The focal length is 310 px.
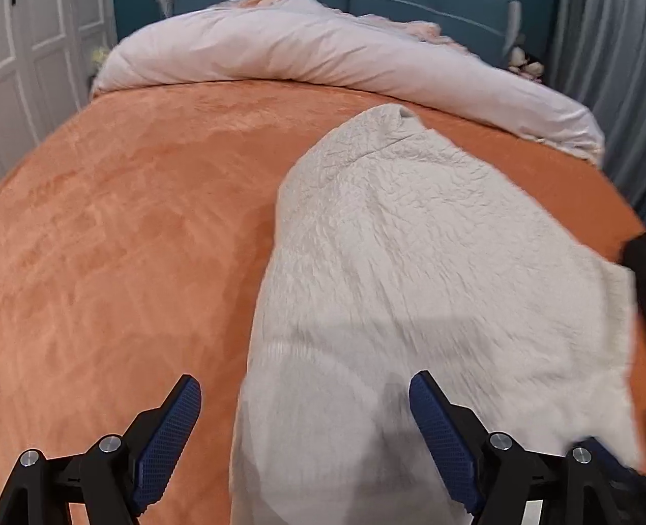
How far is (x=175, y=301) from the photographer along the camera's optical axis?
0.252 metres

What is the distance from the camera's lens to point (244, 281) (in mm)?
275

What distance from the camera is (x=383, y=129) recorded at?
0.208 m

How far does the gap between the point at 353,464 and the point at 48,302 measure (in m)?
0.322

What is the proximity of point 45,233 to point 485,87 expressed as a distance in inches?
38.07

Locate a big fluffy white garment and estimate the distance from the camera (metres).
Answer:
(406,280), 0.147 metres

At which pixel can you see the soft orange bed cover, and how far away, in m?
[75,270], 0.260 m

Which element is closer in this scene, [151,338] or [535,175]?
[151,338]

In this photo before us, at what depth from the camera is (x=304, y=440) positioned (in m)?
0.102

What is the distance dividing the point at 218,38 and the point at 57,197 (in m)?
0.590

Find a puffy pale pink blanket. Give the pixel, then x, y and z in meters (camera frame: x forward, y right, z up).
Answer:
(304, 51), at (0.664, -0.038, 0.535)

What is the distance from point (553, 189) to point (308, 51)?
649 mm

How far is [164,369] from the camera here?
20.8cm

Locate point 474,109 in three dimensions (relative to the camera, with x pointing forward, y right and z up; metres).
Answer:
(0.692, 0.399, 0.413)

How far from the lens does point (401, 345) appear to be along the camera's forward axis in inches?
5.04

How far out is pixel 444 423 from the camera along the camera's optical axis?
0.260 feet

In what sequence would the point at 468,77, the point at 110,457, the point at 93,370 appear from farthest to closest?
1. the point at 468,77
2. the point at 93,370
3. the point at 110,457

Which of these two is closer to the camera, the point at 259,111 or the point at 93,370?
the point at 93,370

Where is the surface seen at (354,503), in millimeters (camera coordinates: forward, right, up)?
(87, 12, -84)

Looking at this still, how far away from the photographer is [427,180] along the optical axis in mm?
184
